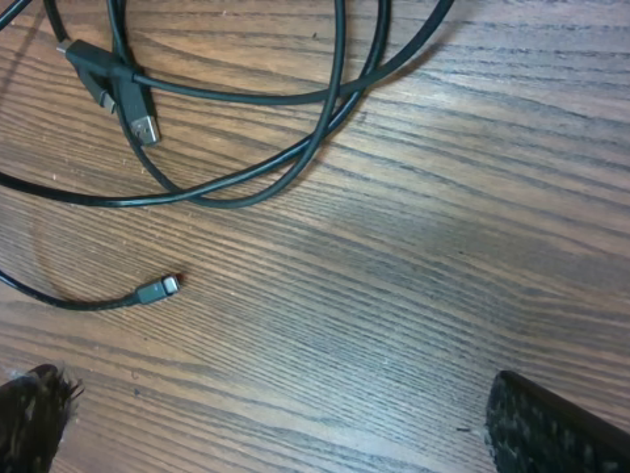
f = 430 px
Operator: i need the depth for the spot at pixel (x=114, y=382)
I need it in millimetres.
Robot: 255 mm.
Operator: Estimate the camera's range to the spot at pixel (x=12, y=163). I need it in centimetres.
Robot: 24.6 cm.
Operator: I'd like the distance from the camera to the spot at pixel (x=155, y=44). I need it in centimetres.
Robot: 20.1 cm.
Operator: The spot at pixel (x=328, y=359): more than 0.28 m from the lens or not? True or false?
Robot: False.
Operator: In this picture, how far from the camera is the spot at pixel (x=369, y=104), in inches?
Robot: 7.0 in.
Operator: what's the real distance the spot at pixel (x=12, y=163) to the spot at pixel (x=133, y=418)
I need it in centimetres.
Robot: 17.4 cm.
